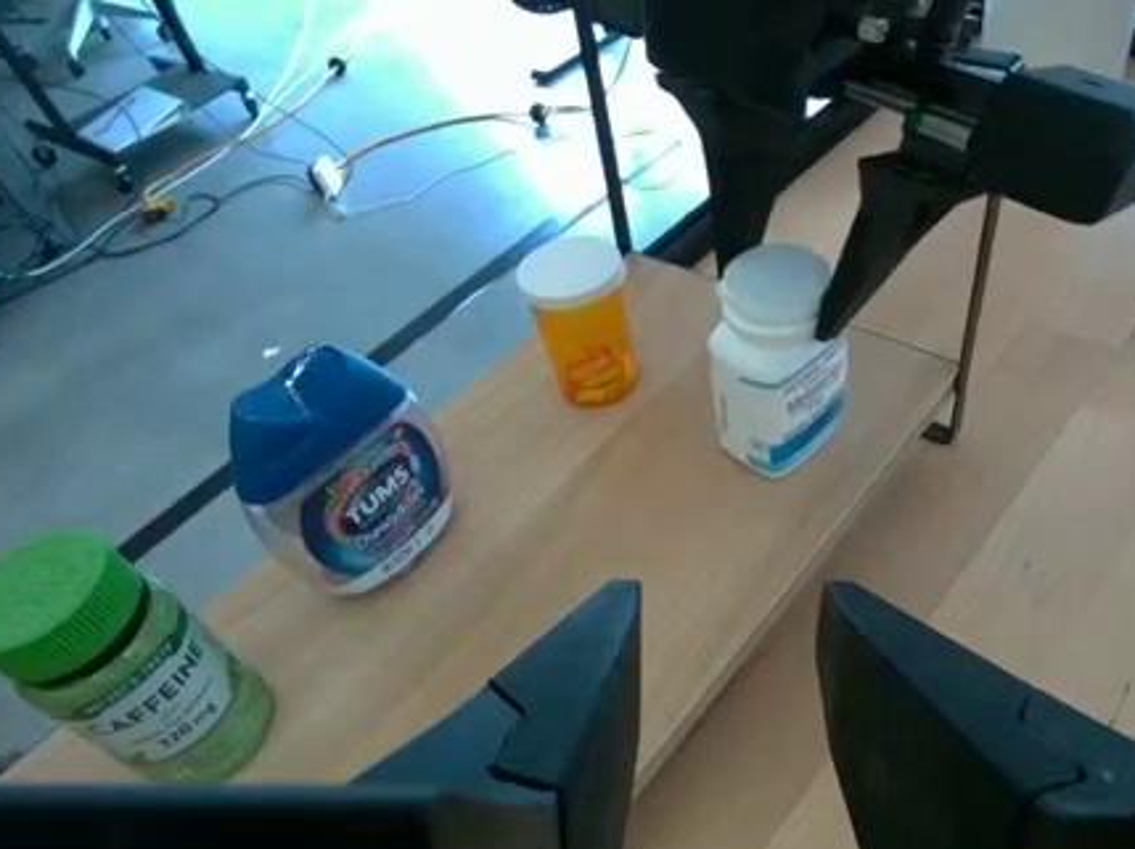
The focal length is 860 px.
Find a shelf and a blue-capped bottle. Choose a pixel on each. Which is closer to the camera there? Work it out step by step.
Shelf: at (593, 517), depth: about 35.2 cm
Blue-capped bottle: at (345, 477), depth: about 28.2 cm
Compare the depths: 28.2 < 35.2
Closer to the camera: blue-capped bottle
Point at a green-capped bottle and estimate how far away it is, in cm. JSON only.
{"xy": [96, 649], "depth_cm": 23.1}
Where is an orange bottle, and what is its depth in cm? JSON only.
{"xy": [583, 323], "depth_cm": 35.1}
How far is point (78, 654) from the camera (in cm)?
22.8
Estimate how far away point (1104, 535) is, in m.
0.362
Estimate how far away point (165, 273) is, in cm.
230.9
